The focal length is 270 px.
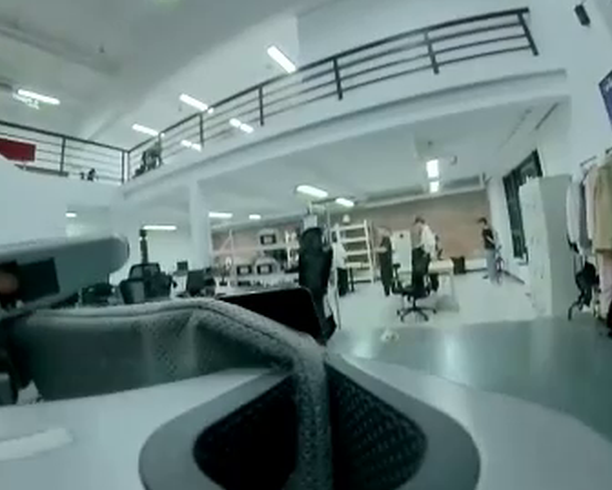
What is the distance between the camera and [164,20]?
3799 millimetres

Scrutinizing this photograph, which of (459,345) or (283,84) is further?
(283,84)

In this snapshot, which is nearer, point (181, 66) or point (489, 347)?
point (489, 347)

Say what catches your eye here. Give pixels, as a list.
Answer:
- strap (314, 423)

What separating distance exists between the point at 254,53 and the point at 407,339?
6006 mm

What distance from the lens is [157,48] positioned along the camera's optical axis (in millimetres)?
4342

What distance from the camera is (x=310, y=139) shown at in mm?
3231

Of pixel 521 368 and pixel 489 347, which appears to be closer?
pixel 521 368

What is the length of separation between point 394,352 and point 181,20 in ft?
19.845

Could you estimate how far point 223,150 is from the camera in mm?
3757

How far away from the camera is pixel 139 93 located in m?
5.407

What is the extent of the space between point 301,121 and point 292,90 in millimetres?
812

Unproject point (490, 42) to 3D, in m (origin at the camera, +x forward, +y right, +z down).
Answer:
(2.307, 2.144, -2.342)

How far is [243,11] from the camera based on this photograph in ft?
11.825

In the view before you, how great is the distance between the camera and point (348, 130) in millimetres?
2994

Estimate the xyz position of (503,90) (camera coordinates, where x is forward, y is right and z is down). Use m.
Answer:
(2.180, 2.044, -1.585)

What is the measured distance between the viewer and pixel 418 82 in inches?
98.17

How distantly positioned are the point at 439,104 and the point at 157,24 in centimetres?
509.9
